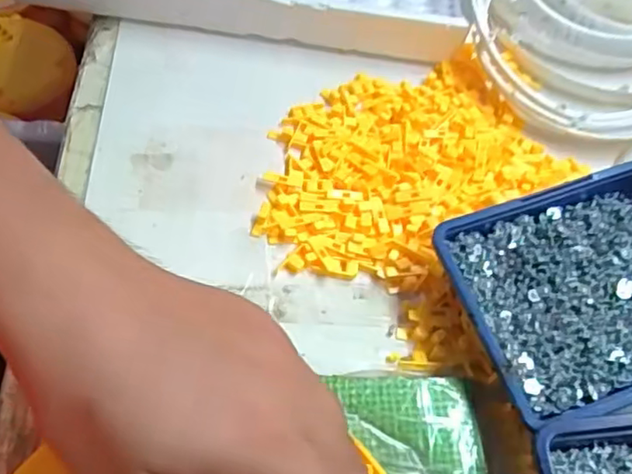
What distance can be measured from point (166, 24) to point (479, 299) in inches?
12.07

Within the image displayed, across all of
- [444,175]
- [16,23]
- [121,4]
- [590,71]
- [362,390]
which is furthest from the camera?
[16,23]

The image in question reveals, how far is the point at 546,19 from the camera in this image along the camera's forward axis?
1.589 ft

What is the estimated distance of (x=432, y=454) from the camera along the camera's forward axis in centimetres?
30.7

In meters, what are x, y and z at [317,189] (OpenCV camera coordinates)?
(0.000, -0.030, 0.392)

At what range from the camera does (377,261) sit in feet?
1.215

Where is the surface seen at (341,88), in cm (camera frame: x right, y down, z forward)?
(1.8, -10.7, 43.9)

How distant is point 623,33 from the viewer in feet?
1.590

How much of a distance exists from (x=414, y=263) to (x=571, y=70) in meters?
0.235

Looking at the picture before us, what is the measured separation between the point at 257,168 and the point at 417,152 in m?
0.108

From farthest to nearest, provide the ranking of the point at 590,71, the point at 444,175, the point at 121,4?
the point at 590,71 → the point at 121,4 → the point at 444,175

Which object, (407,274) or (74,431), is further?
(407,274)

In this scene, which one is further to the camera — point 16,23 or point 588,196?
point 16,23

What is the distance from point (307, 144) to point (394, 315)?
13.0 centimetres

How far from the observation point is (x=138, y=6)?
1.466ft

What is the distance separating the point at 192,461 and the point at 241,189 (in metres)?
0.231

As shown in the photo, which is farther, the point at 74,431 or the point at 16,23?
the point at 16,23

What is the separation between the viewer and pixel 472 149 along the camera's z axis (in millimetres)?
415

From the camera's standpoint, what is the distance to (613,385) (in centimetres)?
30.9

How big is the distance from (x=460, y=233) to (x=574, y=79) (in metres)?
0.214

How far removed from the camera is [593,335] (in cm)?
32.6

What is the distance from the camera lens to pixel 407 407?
12.48 inches

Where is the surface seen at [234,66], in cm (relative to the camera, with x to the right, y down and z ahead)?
(-6.0, -12.5, 44.5)
